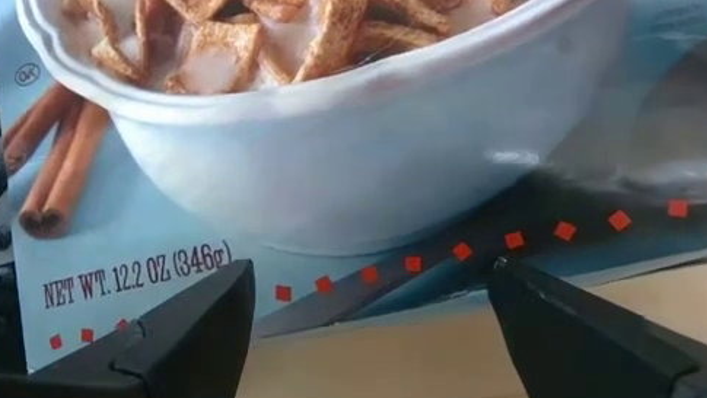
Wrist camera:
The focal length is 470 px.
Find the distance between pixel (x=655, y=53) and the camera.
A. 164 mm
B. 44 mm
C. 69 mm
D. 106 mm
D. 106 mm
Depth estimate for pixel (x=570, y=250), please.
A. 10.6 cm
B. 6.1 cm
A. 10.6 cm
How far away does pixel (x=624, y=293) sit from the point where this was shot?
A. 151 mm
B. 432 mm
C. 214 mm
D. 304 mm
A. 151 mm
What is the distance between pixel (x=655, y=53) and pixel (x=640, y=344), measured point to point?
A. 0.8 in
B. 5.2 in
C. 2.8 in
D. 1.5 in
C. 2.8 in
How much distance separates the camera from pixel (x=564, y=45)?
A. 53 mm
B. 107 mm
B. 107 mm
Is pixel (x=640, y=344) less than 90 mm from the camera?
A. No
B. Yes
B. Yes
